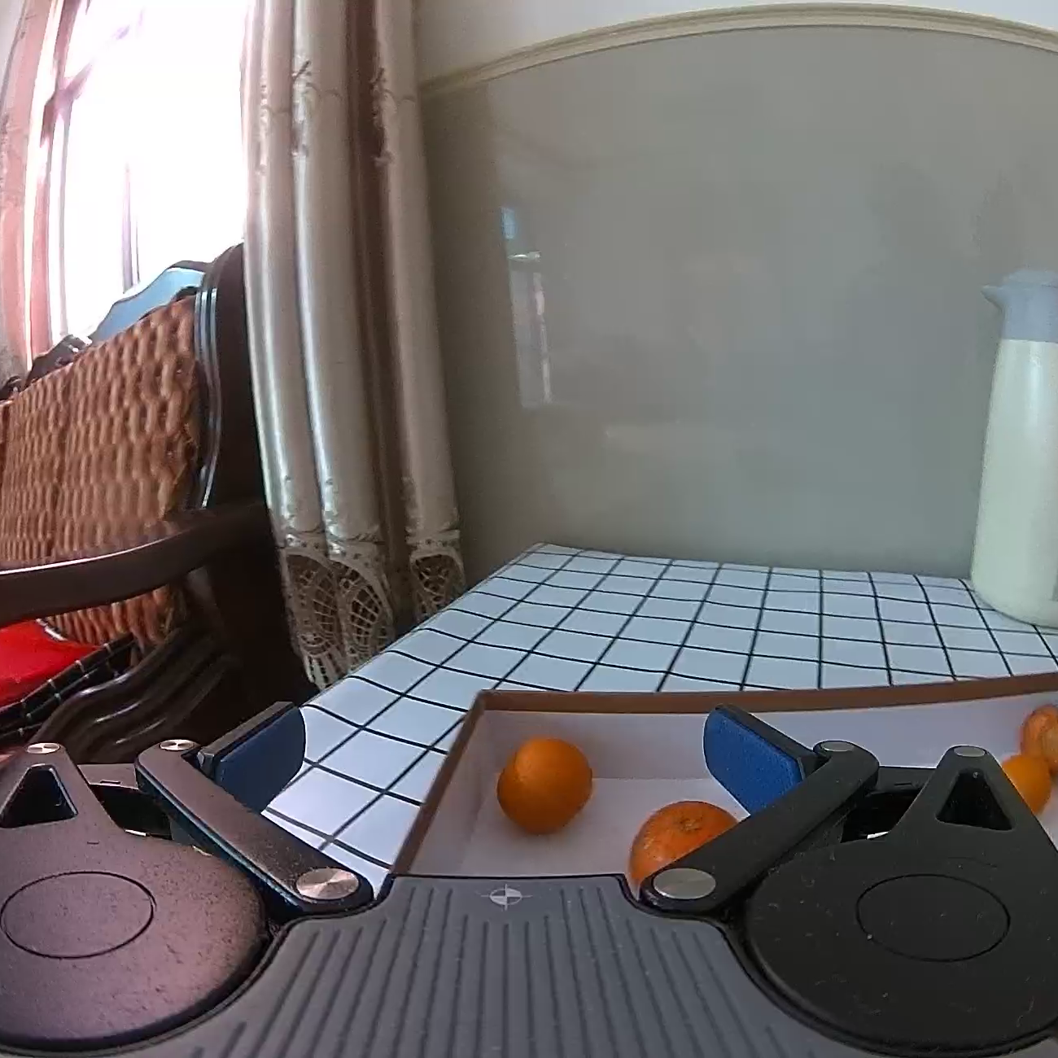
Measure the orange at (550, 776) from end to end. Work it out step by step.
Real size ~ 4.1 cm
Opposite edges: (514, 822), (575, 746)
Size in the image = sqrt((575 - 514)**2 + (822 - 746)**2) = 97 px
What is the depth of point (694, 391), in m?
0.546
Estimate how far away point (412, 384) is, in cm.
58.9
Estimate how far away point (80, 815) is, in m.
0.064
